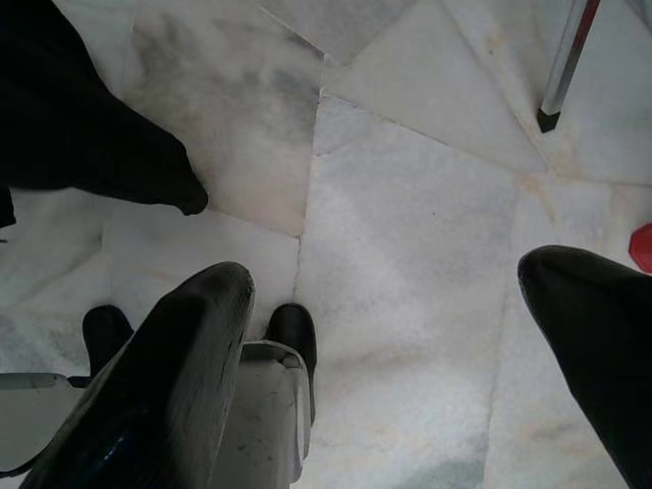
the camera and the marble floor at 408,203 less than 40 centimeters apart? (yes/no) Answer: no
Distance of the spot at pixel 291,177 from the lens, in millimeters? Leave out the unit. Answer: 629
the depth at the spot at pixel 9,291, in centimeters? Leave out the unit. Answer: 62.2
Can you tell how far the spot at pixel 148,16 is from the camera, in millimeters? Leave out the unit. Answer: 633
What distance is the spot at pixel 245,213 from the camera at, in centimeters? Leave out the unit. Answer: 62.8
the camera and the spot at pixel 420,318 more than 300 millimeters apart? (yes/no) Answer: yes
